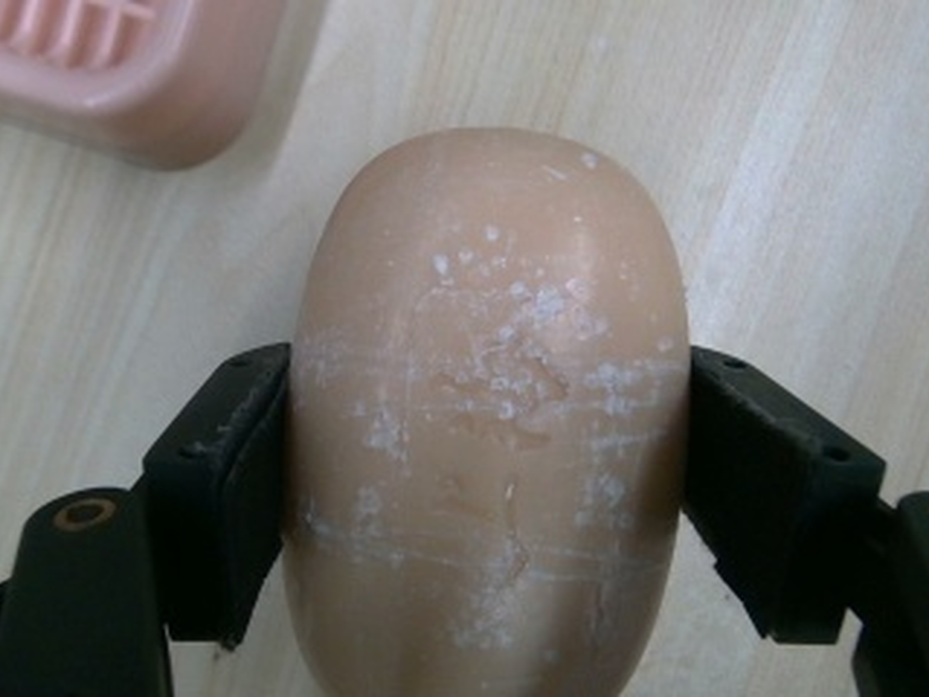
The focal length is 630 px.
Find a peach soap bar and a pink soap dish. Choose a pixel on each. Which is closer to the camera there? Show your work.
Peach soap bar: pixel (489, 349), depth ≈ 7.3 cm
Pink soap dish: pixel (126, 74), depth ≈ 11.0 cm
Compare the depths: 7.3 < 11.0
Answer: peach soap bar
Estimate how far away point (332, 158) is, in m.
0.14
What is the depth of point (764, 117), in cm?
13.9
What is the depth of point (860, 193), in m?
0.14
